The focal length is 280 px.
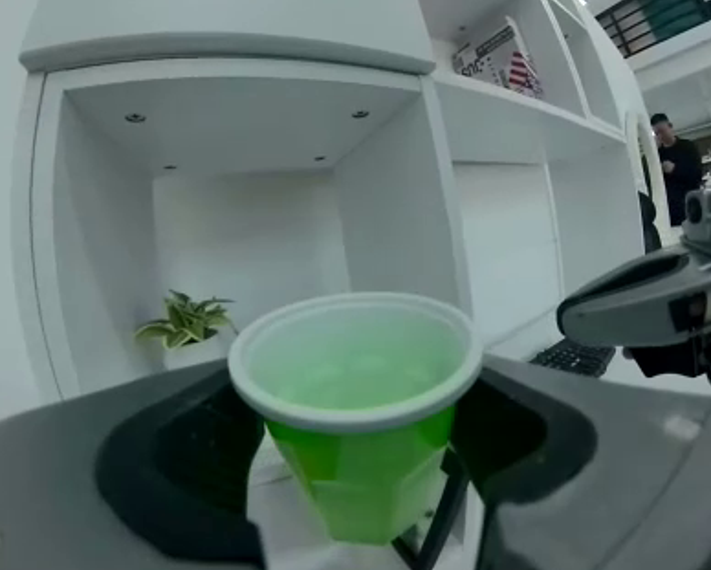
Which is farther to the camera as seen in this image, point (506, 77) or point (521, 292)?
point (521, 292)

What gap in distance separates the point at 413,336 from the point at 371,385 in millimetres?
27

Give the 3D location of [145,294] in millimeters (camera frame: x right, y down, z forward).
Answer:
(-207, 18, 239)

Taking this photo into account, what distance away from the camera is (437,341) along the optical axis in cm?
8.6

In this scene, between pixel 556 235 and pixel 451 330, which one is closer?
pixel 451 330

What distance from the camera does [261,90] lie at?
5.83 inches

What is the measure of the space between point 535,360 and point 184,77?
2.497 ft

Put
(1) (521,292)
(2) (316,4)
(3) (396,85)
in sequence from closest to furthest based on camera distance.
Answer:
(2) (316,4) < (3) (396,85) < (1) (521,292)

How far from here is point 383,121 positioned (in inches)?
9.09

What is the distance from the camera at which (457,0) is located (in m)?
0.340

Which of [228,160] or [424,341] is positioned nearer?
[424,341]

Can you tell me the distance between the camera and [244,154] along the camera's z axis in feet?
0.870

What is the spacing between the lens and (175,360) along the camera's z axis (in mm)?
219

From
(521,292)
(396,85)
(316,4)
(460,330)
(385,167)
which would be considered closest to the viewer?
(460,330)

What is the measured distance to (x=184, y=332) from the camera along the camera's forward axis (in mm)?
215

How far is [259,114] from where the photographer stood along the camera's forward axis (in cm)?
18.0

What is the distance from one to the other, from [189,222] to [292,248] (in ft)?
0.538

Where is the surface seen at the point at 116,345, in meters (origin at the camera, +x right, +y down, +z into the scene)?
(-0.170, 0.053, 0.166)

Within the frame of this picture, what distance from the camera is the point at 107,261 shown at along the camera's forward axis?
6.40 inches

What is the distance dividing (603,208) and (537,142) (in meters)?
0.353

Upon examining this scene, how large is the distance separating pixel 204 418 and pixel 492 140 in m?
0.495

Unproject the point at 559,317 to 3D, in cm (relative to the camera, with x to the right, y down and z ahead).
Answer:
(13.1, 2.7, 16.0)

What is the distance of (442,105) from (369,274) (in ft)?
0.694
